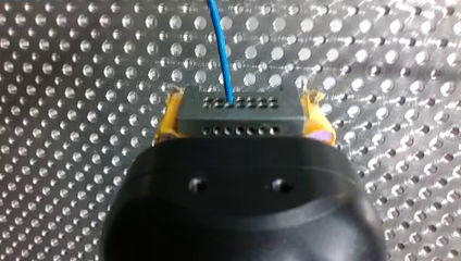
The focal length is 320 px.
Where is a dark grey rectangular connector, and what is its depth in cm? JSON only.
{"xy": [264, 113], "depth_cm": 11.2}
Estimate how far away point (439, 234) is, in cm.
26.0
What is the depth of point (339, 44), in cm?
23.6
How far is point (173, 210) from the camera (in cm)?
6.7
